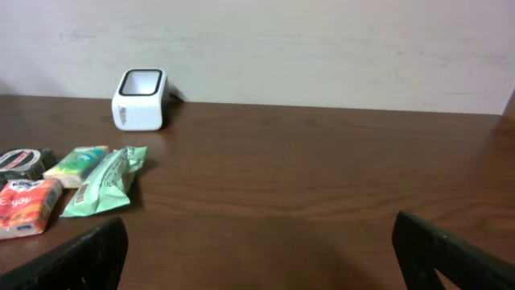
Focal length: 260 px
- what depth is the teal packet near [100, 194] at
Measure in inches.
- 11.7 in
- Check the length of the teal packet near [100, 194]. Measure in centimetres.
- 10.5 cm
